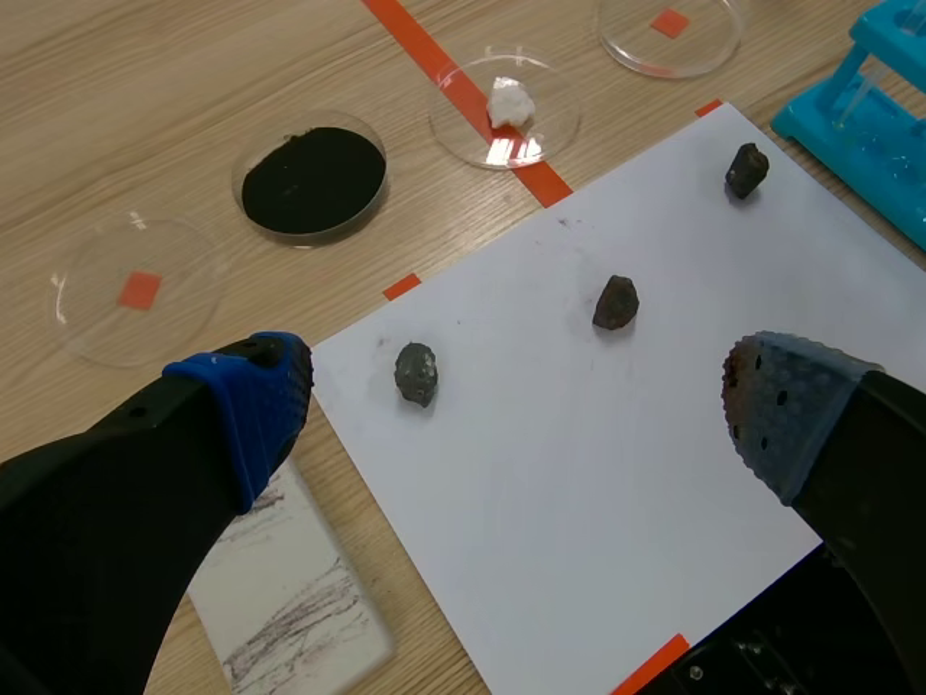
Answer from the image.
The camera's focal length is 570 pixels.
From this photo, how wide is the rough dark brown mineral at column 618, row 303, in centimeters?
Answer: roughly 2.0 centimetres
